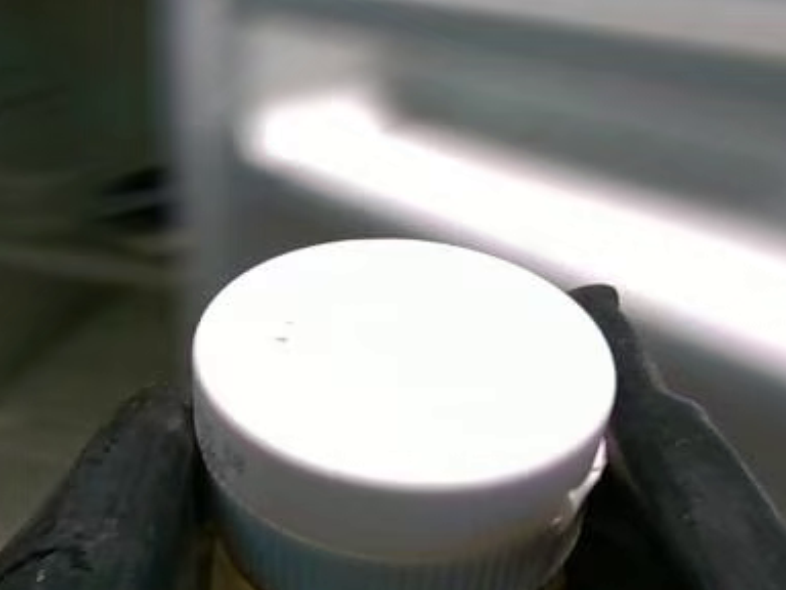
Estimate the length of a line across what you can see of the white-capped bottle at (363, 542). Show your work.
Real size ≈ 3.1 cm
Endpoints: (222, 542), (572, 542)
Apparent size = 572 − 222 = 350 px
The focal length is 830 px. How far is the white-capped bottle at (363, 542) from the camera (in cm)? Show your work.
Distance = focal length × real size / apparent size = 830 × 3.1 / 350 = 7.4 cm
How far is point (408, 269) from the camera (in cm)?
8.6
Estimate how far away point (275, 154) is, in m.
0.232
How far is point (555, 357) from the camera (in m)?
0.074
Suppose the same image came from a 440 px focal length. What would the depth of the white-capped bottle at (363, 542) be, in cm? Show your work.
Distance = focal length × real size / apparent size = 440 × 3.1 / 350 = 3.9 cm
